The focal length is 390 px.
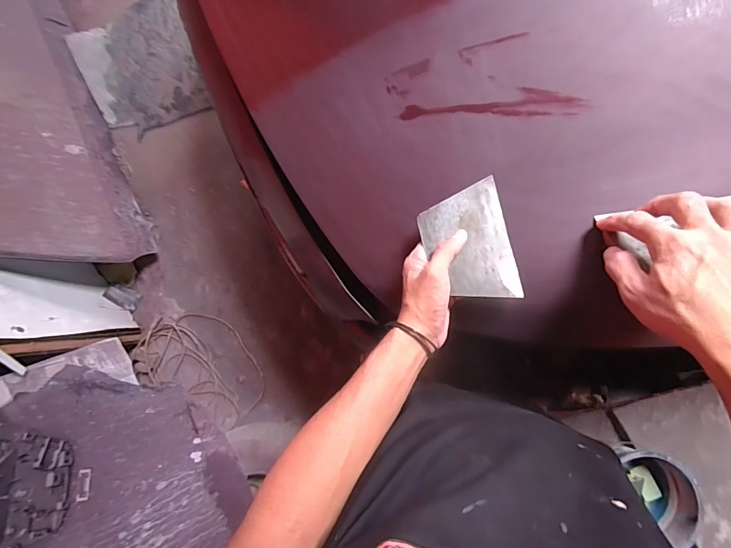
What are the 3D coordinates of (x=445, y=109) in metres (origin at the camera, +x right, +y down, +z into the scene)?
(0.099, -0.202, 0.479)

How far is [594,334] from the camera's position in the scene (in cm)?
66.9

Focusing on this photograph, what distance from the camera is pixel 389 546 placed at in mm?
236

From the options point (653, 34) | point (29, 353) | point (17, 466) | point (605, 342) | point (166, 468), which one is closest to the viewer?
point (653, 34)

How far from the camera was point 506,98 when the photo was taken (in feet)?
1.49

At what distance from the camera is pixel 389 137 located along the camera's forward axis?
1.665ft

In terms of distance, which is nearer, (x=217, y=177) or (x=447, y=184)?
(x=447, y=184)

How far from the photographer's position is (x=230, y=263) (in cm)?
138.8

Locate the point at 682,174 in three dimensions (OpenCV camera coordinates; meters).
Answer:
(0.339, -0.106, 0.417)

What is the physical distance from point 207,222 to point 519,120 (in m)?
1.20

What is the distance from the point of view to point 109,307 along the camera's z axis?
4.134ft

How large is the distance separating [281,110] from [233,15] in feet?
0.51

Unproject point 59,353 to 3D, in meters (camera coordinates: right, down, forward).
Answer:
(-0.788, 0.204, 1.005)

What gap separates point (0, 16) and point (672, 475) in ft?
7.30

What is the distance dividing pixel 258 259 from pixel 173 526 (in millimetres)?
802

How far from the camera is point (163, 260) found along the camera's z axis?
4.493 ft

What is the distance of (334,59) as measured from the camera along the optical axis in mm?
517

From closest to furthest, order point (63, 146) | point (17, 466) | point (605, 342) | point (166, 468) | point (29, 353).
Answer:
point (605, 342)
point (17, 466)
point (29, 353)
point (166, 468)
point (63, 146)

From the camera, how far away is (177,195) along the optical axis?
136.2cm

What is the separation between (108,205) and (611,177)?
1.36 m

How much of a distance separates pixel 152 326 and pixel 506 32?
1.32m

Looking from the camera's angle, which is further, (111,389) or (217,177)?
(217,177)

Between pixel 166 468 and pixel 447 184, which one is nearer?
pixel 447 184
